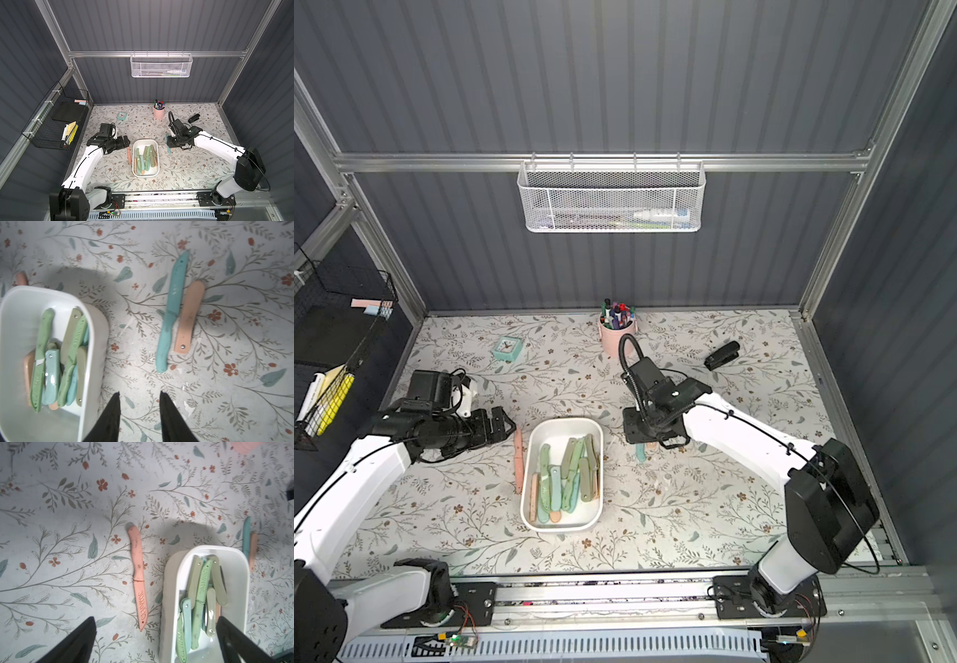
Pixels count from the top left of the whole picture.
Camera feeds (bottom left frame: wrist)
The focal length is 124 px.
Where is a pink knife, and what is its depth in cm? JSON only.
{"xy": [138, 579], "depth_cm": 21.0}
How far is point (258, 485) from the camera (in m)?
0.338
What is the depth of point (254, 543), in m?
0.328
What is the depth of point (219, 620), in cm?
9.1
